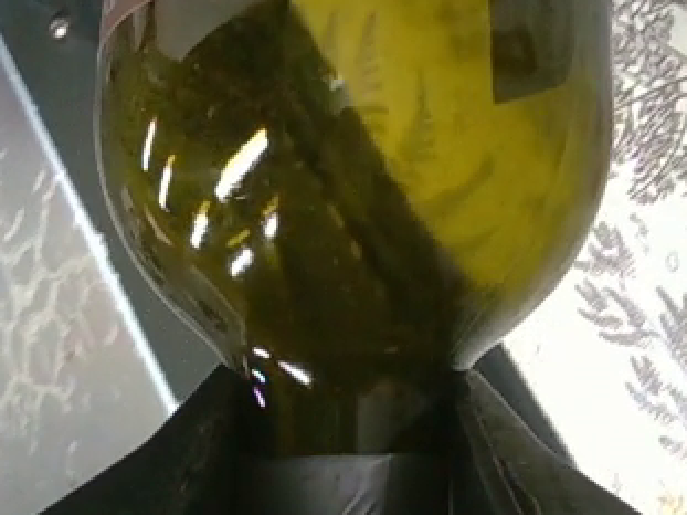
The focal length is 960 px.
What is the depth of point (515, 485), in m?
0.097
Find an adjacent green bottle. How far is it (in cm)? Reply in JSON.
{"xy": [354, 111], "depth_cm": 11.1}
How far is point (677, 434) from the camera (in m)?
0.273
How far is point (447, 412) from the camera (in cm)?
12.5
